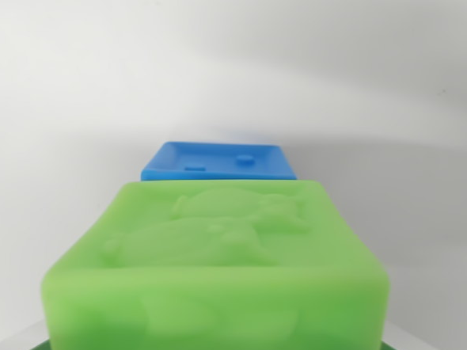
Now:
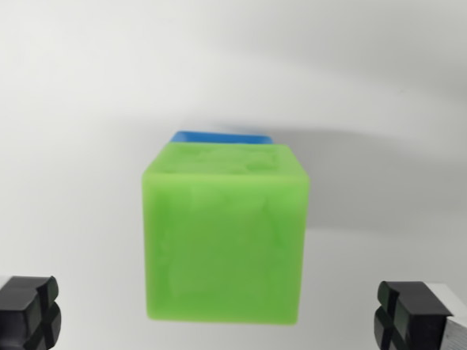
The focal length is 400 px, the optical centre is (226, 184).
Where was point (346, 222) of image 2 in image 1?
[372, 249]
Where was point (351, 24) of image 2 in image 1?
[381, 6]
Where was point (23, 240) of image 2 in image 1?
out of view
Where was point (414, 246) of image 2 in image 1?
[454, 276]
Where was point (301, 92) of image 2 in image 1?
[317, 91]
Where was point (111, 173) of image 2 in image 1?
[86, 193]
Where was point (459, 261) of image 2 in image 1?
out of view
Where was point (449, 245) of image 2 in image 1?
out of view
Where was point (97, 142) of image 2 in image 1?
[68, 156]
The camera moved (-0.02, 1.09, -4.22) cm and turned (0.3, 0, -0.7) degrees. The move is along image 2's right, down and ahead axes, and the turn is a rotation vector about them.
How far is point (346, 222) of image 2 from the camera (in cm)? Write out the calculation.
Match in image 1: (372, 249)
Lens distortion: small
Corrected for the turn = (372, 249) rotated by (-0.3, 0, 0.7) degrees = (371, 253)
Shift in y = 253 - 222 = 31 px
Pixels from centre = 253 - 184 = 69 px
Depth = (focal length · move down - pixels from centre · move ahead) / shift = (400 · 1.09 - 69 · (-4.22)) / 31 = (436 - (-291.18)) / 31 = 727.18 / 31 = 23.5 cm
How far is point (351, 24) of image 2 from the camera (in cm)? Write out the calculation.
Match in image 1: (381, 6)
Lens distortion: small
Corrected for the turn = (381, 6) rotated by (-0.3, 0, 0.7) degrees = (383, 10)
Shift in x = 383 - 351 = 32 px
Pixels from centre = 383 - 226 = 157 px
Depth = (focal length · move right - pixels from centre · move ahead) / shift = (400 · (-0.02) - 157 · (-4.22)) / 32 = (-8 - (-662.54)) / 32 = 654.54 / 32 = 20.5 cm
